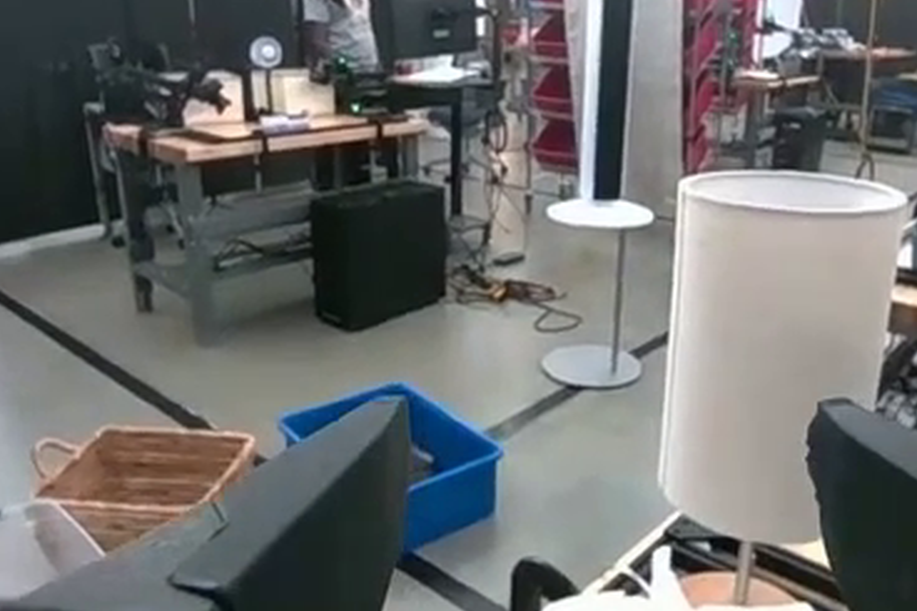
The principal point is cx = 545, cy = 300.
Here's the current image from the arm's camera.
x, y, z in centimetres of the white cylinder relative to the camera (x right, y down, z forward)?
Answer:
(15.3, -1.8, 51.4)
